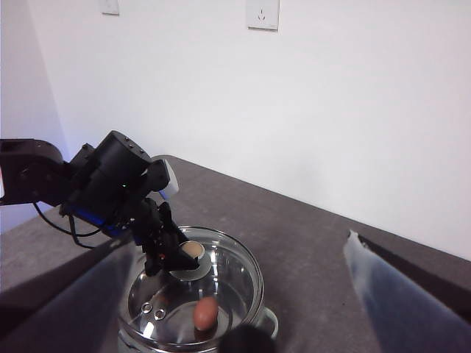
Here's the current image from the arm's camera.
Not the length, the width: how wide is the egg seen at (x=204, y=312)?
A. 18.4cm B. 6.8cm C. 11.2cm D. 4.1cm
D
